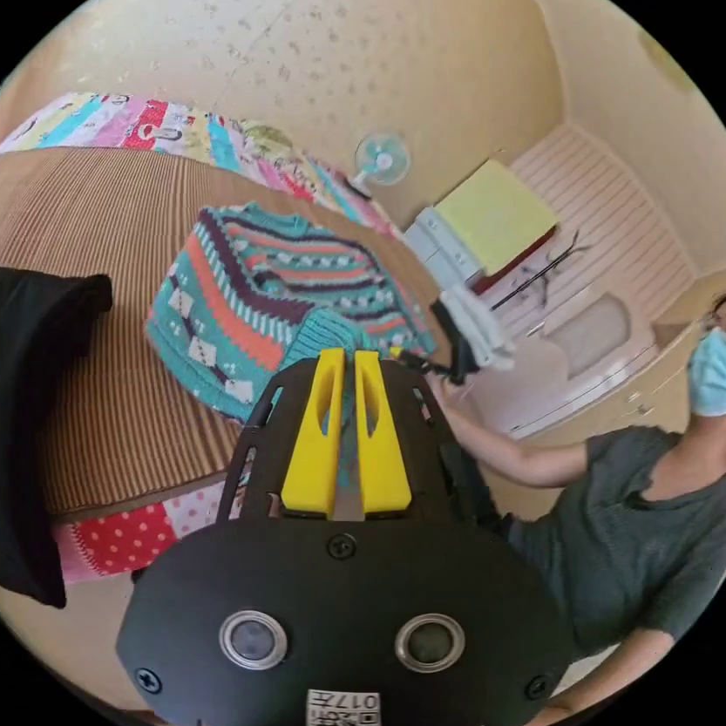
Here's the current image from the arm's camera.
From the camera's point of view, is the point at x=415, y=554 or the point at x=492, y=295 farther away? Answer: The point at x=492, y=295.
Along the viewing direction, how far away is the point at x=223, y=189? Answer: 1.9 feet.
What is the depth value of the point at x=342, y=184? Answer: 4.9 feet.
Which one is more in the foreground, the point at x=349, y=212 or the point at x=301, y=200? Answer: The point at x=301, y=200.
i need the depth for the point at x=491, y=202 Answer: 7.1 feet.
